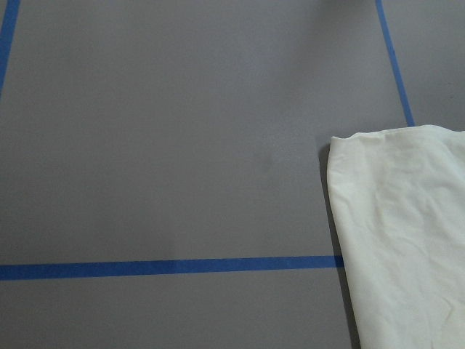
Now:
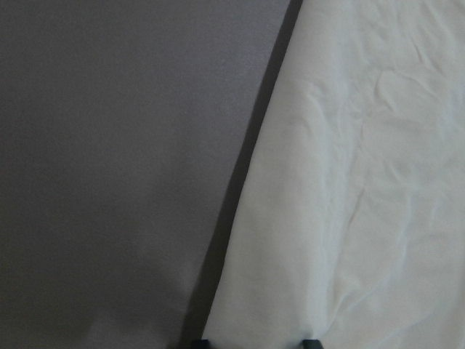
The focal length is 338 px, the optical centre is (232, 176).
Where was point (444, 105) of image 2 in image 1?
[443, 307]
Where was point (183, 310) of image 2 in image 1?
out of view
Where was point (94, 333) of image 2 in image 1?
out of view
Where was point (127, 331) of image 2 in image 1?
out of view
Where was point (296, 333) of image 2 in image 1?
out of view
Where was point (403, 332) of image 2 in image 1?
out of view
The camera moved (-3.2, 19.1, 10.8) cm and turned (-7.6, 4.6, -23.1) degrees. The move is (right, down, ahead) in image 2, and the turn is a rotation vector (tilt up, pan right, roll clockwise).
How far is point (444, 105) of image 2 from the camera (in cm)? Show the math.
In image 1: (443, 307)
Lens distortion: small
With the camera's turn undone = (443, 307) rotated by (7.6, -4.6, 23.1) degrees = (345, 314)
Disparity in y = 314 − 105 = 209 px
Pixels from centre = 314 − 176 = 138 px
Depth = (focal length × move down − pixels from centre × move ahead) / disparity = (338 × 19.1 − 138 × 10.8) / 209 = (6455.8 − 1490.4) / 209 = 4965.4 / 209 = 23.8 cm
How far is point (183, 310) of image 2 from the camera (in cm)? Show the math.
In image 1: out of view, so can't triangulate
Depth by eye ≈ 15.3 cm
